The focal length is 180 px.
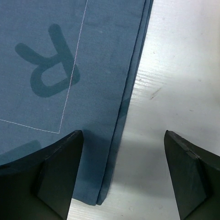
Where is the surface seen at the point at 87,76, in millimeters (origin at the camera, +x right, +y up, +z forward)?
(-19, 29, 158)

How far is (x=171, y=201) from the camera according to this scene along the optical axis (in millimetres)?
152

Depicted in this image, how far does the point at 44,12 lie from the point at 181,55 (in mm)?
125

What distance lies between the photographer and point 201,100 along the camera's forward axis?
14.4cm

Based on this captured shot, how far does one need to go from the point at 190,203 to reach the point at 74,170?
7.6 centimetres

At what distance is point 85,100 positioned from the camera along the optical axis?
160mm

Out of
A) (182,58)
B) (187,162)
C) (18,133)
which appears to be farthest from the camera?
(18,133)

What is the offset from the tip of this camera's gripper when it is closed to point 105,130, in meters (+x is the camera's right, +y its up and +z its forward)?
(-0.015, 0.003, 0.009)

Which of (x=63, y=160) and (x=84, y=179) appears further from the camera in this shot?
(x=84, y=179)

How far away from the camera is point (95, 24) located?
15.5 centimetres

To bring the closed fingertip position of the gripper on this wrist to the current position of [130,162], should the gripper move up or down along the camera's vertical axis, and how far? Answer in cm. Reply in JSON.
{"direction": "down", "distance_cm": 2.6}

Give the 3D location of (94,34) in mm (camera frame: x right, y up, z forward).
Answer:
(-13, 64, 156)

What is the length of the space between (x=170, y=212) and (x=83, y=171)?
0.275ft

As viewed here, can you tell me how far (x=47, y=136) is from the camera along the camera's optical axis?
167mm

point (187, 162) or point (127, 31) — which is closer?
point (187, 162)

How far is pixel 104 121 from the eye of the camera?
0.157 m

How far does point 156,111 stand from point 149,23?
7.4 cm

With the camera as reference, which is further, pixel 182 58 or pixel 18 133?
pixel 18 133

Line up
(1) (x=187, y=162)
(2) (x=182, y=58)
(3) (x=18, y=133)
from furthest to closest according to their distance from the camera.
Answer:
(3) (x=18, y=133)
(2) (x=182, y=58)
(1) (x=187, y=162)

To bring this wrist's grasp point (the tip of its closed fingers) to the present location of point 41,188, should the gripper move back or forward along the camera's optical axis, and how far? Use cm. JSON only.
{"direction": "back", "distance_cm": 7.0}

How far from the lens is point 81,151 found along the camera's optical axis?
145 mm

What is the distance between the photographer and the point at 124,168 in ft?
0.518

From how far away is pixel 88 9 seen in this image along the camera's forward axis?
155 millimetres

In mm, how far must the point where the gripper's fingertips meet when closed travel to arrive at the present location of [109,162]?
30

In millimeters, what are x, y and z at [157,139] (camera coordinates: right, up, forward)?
(40, -25, 152)

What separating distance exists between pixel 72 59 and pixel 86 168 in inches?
3.79

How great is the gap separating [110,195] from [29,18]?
0.174 meters
